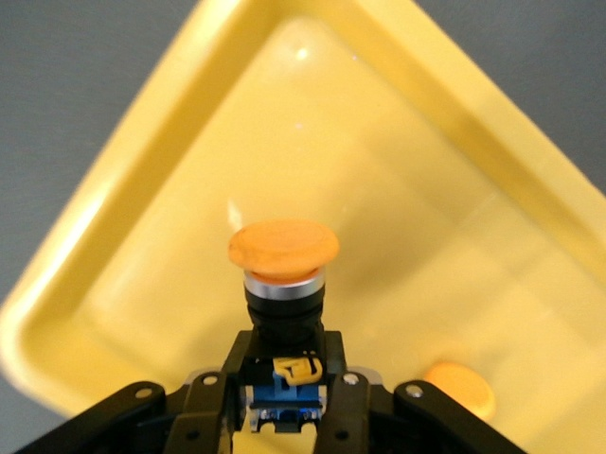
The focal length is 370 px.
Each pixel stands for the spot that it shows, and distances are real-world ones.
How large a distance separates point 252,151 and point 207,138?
2.3 centimetres

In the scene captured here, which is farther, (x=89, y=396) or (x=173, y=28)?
(x=89, y=396)

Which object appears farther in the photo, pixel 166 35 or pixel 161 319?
pixel 161 319

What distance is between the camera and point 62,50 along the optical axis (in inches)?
6.80

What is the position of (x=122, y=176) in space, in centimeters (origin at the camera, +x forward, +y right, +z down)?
(16.2, -8.1, -2.3)

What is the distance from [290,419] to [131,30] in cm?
18.2

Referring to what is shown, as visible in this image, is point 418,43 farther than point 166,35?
No

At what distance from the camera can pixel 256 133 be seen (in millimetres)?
183

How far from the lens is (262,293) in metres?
0.119

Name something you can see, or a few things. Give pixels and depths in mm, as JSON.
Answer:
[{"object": "orange-yellow-capped button", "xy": [284, 274], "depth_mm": 119}]

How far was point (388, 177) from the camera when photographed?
0.191 metres

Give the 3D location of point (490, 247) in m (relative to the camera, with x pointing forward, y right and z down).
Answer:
(0.204, 0.104, 0.011)

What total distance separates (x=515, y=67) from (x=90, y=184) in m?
0.207

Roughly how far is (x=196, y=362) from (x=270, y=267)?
0.462 feet

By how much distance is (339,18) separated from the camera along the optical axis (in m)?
0.162

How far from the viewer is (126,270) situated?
205 millimetres

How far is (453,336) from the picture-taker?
22.1 centimetres

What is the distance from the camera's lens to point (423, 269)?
0.207 meters
